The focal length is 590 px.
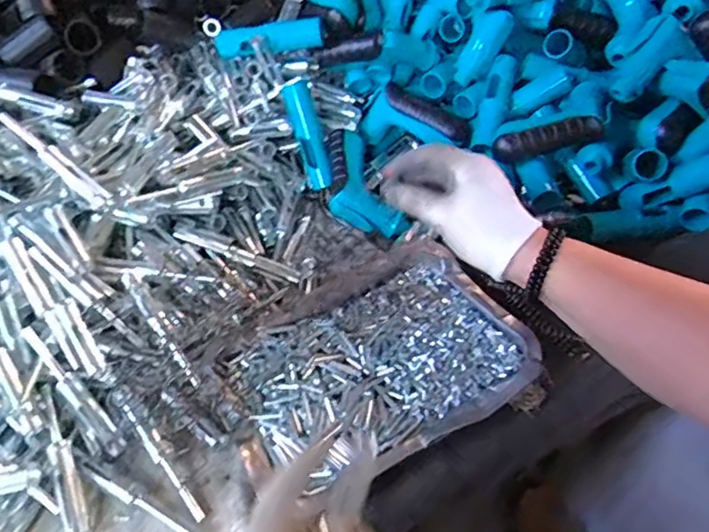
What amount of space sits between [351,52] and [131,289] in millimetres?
354

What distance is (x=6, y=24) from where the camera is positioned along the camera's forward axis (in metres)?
0.65

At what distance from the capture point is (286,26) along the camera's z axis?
0.66 m

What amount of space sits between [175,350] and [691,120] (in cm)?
54.2

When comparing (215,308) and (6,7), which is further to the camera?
(6,7)

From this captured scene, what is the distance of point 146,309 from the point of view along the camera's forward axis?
515 mm

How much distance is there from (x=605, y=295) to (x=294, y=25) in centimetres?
44.1

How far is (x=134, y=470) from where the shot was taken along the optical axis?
470 mm

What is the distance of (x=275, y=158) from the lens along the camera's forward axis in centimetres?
72.9

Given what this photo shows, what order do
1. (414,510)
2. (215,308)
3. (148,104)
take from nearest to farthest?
1. (414,510)
2. (215,308)
3. (148,104)

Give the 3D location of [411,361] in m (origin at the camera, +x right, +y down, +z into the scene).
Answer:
(0.050, 0.082, 0.512)

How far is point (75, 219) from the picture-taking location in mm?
593

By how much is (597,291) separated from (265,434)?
0.28 m

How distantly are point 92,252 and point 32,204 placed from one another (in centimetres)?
7.6

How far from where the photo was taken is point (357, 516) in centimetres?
36.8

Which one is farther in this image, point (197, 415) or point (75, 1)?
point (75, 1)

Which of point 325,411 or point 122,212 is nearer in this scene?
point 325,411

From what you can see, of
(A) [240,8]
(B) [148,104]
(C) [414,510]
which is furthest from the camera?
(A) [240,8]

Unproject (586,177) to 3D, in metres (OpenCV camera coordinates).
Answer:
(0.249, -0.095, 0.637)

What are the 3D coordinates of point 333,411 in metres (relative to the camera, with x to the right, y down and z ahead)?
(-0.016, 0.116, 0.473)

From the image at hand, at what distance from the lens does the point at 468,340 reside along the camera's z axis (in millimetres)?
523

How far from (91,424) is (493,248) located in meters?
0.35

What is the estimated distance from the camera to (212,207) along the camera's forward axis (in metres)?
0.63
